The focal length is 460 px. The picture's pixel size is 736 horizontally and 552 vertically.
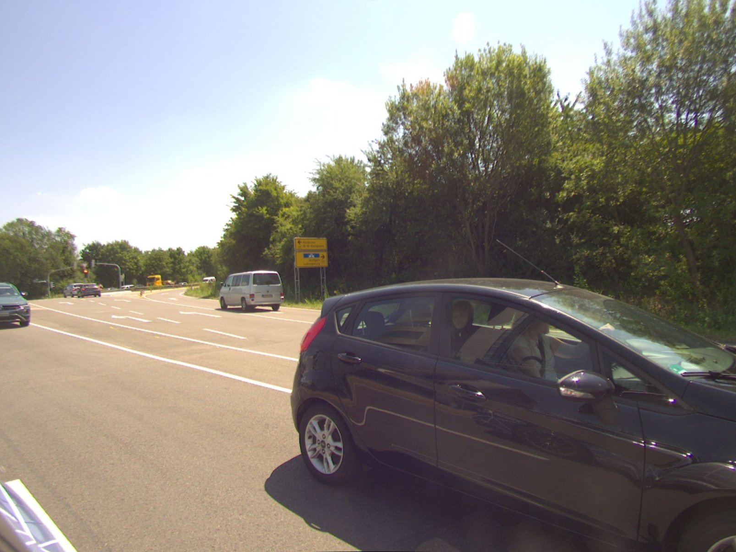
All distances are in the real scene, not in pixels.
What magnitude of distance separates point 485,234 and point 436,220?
2613 mm

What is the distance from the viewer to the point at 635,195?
19267 mm

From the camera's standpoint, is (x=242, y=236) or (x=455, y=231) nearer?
(x=455, y=231)

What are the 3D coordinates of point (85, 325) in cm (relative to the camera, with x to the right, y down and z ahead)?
(-989, 169, 1625)

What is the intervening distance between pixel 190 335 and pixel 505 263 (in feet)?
52.3

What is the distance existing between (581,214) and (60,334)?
18.9m

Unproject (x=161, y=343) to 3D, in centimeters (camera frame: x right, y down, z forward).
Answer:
(-492, 157, 1103)

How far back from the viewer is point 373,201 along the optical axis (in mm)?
27233

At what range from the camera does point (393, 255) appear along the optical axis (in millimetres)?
28216

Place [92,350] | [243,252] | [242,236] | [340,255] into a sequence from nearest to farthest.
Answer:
[92,350]
[340,255]
[242,236]
[243,252]

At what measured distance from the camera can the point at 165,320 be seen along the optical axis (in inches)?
689

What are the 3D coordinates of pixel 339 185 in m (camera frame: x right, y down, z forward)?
(-1.97, -6.04, 31.39)

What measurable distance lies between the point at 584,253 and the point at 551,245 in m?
1.93

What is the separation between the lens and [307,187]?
3492 cm

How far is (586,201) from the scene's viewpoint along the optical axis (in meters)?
17.8

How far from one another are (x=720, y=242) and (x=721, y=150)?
308 centimetres

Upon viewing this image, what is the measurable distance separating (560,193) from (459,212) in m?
5.97

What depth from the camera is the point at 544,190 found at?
20.6m

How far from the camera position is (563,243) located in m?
19.9

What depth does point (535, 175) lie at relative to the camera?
2247cm

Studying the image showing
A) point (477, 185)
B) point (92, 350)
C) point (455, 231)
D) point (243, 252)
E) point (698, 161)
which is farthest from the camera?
point (243, 252)

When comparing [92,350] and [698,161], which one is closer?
[92,350]

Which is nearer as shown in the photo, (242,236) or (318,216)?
(318,216)
